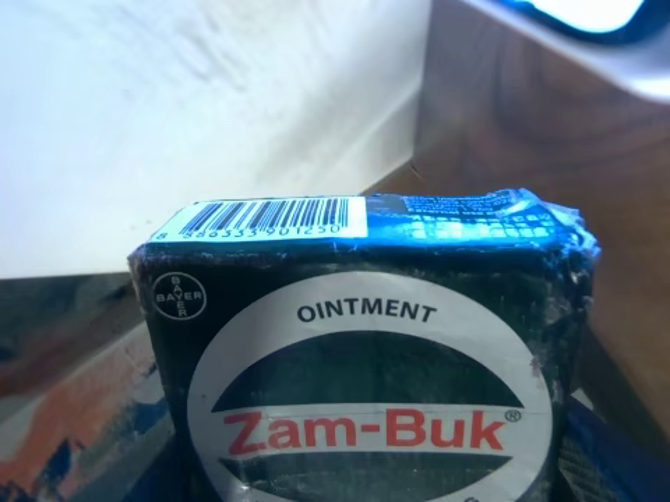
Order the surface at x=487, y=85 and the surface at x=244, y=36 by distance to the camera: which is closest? The surface at x=244, y=36
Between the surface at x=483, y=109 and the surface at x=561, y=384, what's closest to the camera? The surface at x=561, y=384
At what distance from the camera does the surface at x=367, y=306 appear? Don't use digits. Sixty-two millimetres
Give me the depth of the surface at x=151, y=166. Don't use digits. Two hundred seventy-seven millimetres
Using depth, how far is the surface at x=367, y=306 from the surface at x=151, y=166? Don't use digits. Two hundred fifty-one millimetres
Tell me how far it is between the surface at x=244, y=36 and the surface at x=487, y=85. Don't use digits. One hundred eighty-one millimetres
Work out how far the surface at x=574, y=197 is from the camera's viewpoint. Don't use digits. Three hundred three millimetres
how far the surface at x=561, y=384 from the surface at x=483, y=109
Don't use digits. Three hundred twenty-nine millimetres
